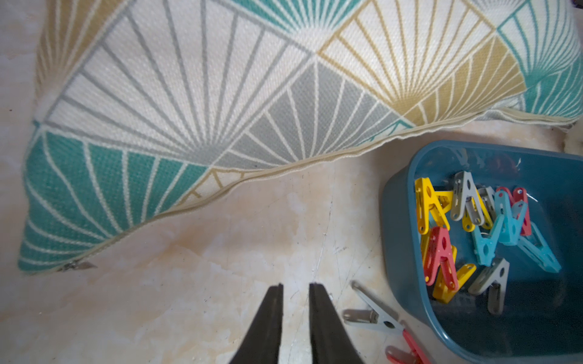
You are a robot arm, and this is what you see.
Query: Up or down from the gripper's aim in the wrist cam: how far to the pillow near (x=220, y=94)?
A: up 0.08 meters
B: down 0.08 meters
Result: A: up 0.08 meters
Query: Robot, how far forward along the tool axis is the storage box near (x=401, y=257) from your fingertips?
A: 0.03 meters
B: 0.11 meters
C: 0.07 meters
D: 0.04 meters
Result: C: 0.07 meters
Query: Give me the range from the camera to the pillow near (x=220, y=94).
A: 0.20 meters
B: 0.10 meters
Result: B: 0.10 meters
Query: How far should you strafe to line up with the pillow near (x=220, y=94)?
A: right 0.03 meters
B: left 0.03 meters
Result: B: left 0.03 meters
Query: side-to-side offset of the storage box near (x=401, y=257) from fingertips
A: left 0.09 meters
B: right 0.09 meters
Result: B: right 0.09 meters
